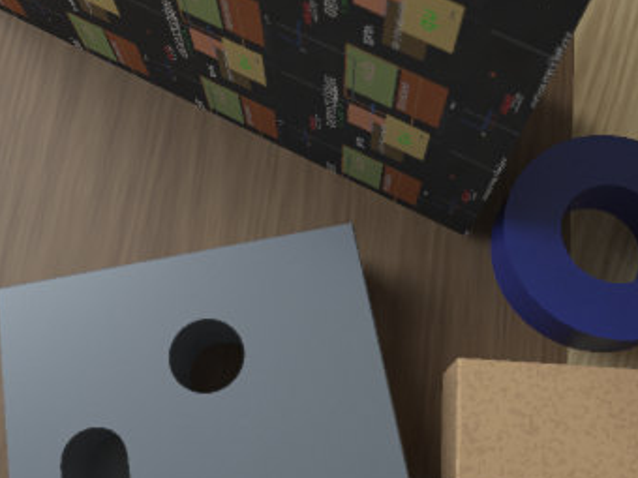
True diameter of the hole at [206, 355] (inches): 0.8
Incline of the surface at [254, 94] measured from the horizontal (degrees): 90
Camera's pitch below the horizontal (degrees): 70
